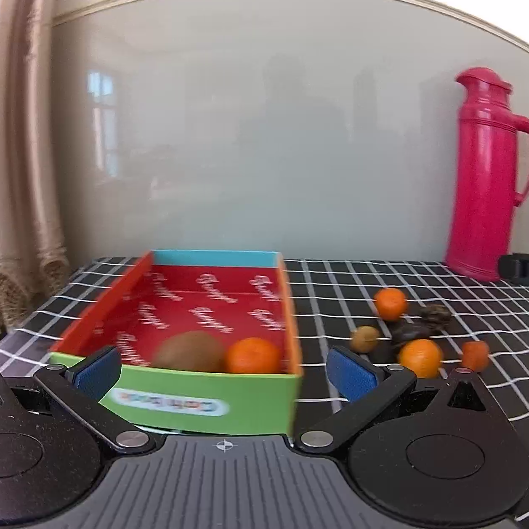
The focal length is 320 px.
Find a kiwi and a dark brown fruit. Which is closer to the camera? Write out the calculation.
Kiwi: at (191, 351), depth ≈ 22.6 cm
Dark brown fruit: at (436, 315), depth ≈ 29.5 cm
Depths: 22.6 < 29.5
Closer to the camera: kiwi
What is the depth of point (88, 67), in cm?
49.6
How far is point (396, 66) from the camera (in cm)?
42.7
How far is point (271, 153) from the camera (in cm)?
52.4
